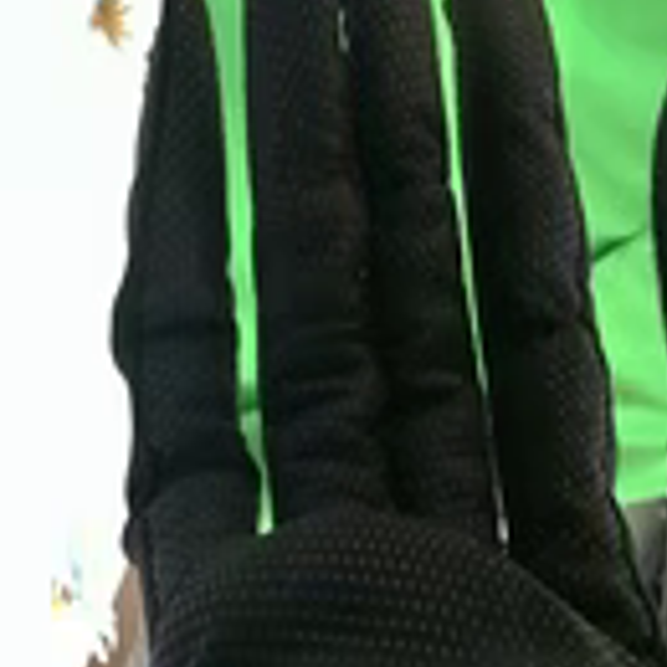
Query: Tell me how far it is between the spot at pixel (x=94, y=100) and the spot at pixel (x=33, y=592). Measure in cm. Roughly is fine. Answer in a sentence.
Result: The actual distance between the spot at pixel (x=94, y=100) and the spot at pixel (x=33, y=592) is close to 13 cm.
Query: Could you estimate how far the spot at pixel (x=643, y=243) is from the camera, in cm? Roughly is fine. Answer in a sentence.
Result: Relative to the camera, the spot at pixel (x=643, y=243) sits at a depth of 146 cm.
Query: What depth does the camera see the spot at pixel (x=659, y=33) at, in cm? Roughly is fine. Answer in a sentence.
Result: The camera sees the spot at pixel (x=659, y=33) at a depth of 139 cm.
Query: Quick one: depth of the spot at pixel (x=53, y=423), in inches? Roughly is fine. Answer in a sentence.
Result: The spot at pixel (x=53, y=423) lies at roughly 11 in from the camera.
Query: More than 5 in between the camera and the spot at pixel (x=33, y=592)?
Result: Yep
